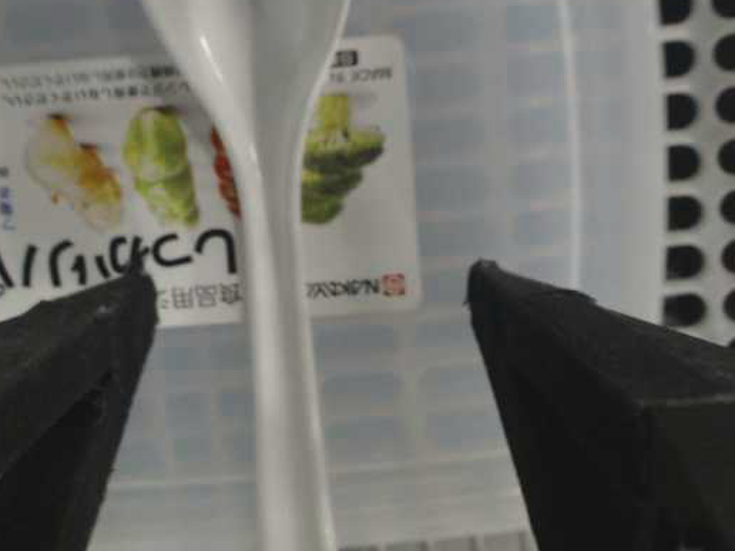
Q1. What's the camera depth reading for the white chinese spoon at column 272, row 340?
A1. Around 0.174 metres

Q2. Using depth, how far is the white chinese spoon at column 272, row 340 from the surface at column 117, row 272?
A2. Around 0.033 metres

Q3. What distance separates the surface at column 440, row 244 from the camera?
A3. Around 0.177 metres

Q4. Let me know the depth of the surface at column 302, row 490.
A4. Around 0.179 metres

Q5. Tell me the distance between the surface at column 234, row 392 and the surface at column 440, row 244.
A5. Around 0.051 metres

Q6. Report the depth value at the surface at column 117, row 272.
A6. Around 0.175 metres

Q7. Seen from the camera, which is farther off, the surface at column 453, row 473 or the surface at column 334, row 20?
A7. The surface at column 453, row 473

